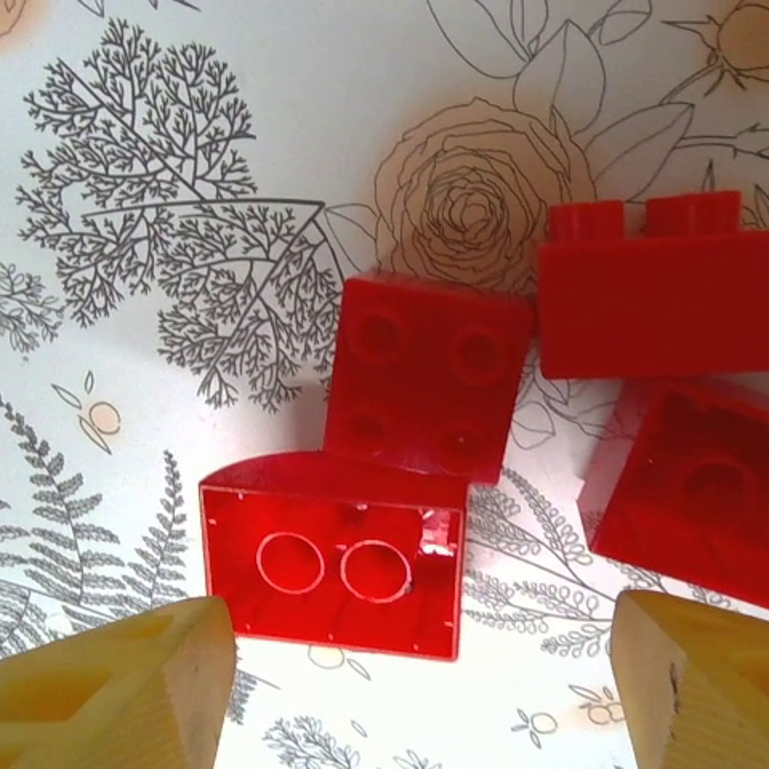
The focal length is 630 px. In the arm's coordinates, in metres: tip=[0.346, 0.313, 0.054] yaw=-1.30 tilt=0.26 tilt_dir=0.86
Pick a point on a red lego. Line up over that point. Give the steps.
Red lego: pixel (330, 551)
Where the gripper would land: (436, 560)
Error right in the picture ≈ -0.019 m
Error up in the picture ≈ 0.000 m
Picture right, in the arm's axes = (cos(yaw), sin(yaw)) = (cos(-1.30), sin(-1.30)) = (0.267, -0.964)
Picture up, in the arm's axes = (-sin(yaw), cos(yaw)) = (0.964, 0.267)
Move = error right × picture right + error up × picture up = -0.019 × (0.267, -0.964) + 0.000 × (0.964, 0.267) = (-0.005, 0.018) m
New position = tip + move = (0.346, 0.313) + (-0.005, 0.018) = (0.341, 0.331) m
Length of the move = √((-0.005)² + 0.018²) = 0.019 m
Already lined up (within 0.02 m)? 0.019 < 0.02, so yes
